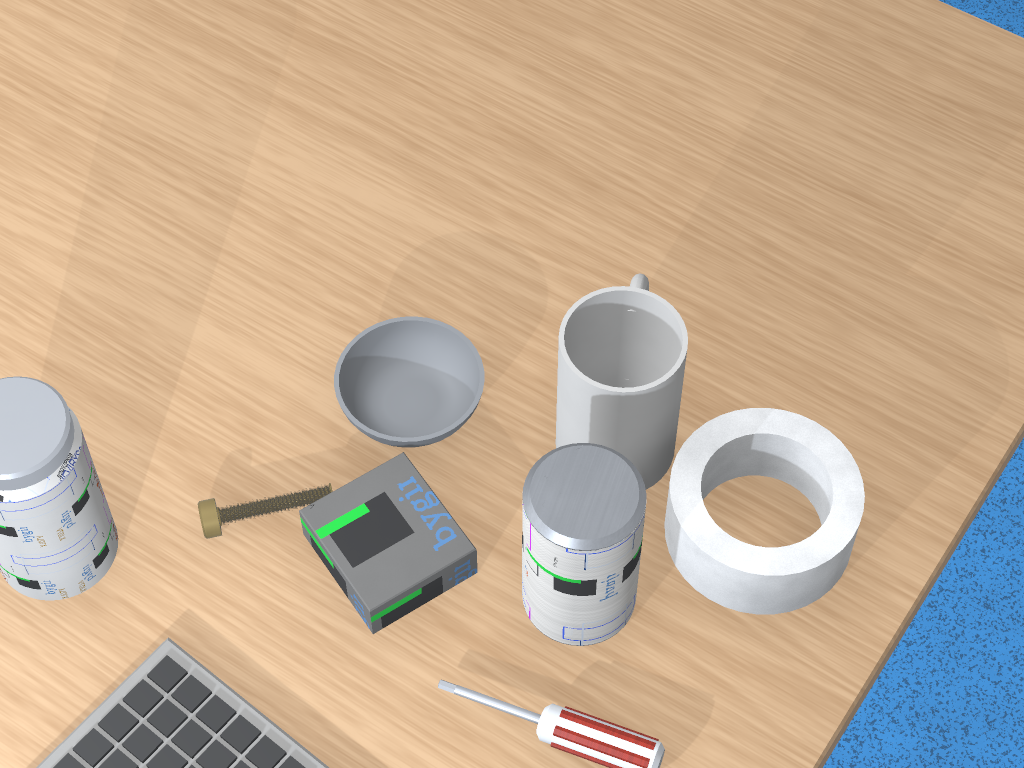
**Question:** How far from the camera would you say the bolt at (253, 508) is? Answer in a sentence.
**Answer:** In camera coordinates, the bolt at (253, 508) has a depth of 1.152 m.

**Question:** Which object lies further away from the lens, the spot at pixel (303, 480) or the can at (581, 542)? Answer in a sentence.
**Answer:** Depth comparison of the spot at pixel (303, 480) and the can at (581, 542): the farther is the spot at pixel (303, 480).

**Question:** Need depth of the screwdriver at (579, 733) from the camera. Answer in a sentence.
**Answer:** The distance between the lens and the screwdriver at (579, 733) is 1.066 m.

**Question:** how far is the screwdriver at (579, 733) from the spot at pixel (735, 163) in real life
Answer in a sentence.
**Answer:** The spot at pixel (735, 163) and the screwdriver at (579, 733) sit about 0.437 m from each other.

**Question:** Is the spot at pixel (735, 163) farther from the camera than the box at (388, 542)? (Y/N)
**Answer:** Y

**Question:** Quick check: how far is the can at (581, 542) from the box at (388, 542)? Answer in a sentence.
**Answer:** The straight-line distance between the can at (581, 542) and the box at (388, 542) is 0.150 m.

